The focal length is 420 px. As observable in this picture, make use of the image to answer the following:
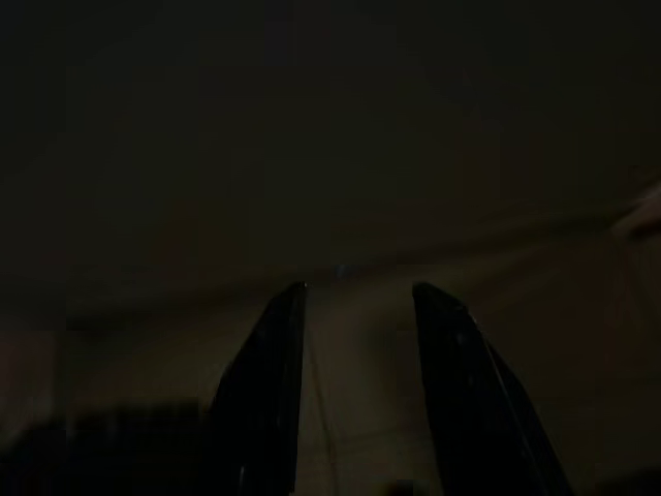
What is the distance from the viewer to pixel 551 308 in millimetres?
892

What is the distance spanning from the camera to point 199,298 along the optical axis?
85.9 centimetres

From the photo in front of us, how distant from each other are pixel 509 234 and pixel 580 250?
0.635ft

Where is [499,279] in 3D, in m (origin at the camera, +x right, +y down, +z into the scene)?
(0.376, 0.065, 0.916)

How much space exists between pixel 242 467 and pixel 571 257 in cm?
103.8

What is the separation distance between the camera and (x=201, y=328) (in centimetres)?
90.5

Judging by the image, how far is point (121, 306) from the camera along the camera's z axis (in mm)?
808

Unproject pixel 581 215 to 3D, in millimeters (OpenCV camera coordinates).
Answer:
(555, -77, 901)

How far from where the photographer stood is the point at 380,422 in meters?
0.860

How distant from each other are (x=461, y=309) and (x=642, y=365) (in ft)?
3.184

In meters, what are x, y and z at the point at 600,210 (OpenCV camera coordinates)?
(0.592, -0.088, 0.895)

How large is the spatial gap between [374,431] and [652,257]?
0.702 meters

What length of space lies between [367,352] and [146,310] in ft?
1.559

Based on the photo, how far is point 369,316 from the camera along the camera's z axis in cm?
93.3

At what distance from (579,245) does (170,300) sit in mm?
916

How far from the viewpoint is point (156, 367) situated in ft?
2.801

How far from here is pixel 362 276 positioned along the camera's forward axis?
951 millimetres

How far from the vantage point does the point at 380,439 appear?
0.849m
